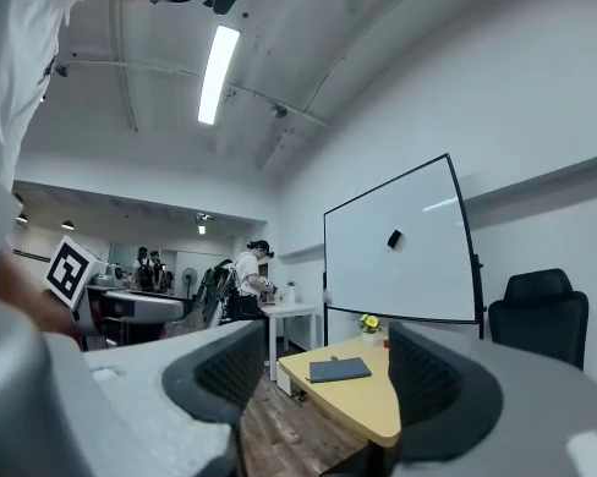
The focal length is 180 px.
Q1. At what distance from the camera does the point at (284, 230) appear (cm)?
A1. 328 cm

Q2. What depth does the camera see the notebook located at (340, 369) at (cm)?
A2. 59 cm

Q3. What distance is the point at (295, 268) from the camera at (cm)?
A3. 299 cm

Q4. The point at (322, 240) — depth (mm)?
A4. 2155 mm

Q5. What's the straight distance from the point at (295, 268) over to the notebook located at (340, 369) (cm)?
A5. 240 cm

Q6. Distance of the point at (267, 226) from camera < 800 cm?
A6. Yes

